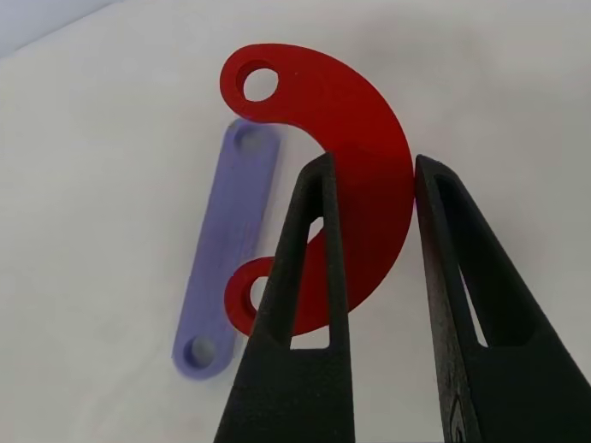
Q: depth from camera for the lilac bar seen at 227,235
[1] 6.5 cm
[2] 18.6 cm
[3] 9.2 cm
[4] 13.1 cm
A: 2
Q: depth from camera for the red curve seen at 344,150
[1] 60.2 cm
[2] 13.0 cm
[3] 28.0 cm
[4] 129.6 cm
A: 2
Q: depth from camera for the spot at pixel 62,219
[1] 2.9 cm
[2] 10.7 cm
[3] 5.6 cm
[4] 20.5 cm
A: 4
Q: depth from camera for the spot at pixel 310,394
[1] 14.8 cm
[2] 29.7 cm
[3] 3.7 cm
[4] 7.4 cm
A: 4
